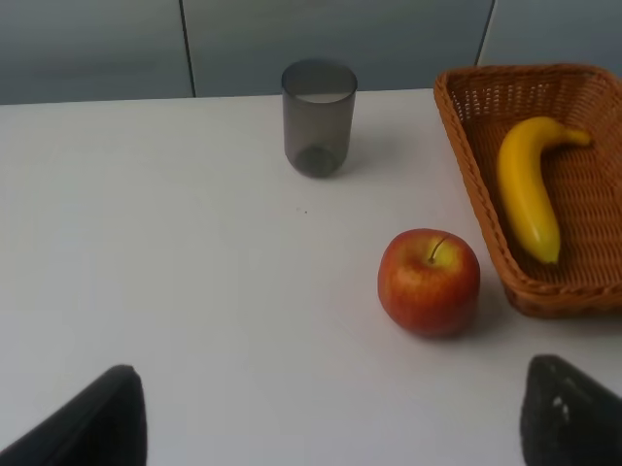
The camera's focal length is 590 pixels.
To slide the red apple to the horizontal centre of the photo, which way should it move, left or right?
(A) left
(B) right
A
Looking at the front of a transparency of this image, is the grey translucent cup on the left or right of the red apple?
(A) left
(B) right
A
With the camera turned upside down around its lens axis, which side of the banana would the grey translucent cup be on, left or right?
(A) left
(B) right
B
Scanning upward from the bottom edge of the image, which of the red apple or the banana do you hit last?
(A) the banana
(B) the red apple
A
